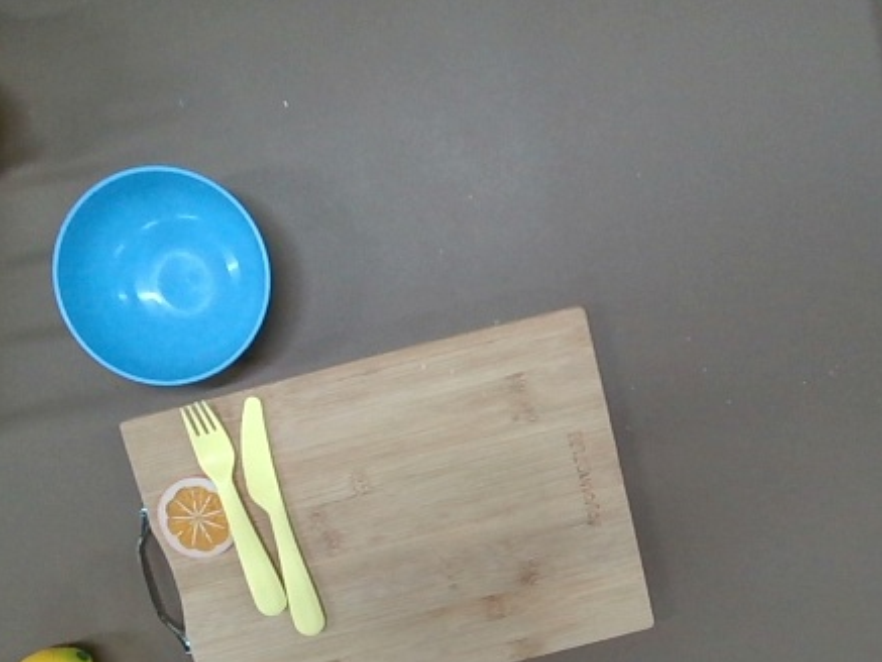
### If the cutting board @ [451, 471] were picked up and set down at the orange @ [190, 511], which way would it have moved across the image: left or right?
left

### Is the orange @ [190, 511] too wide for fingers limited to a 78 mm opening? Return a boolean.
False

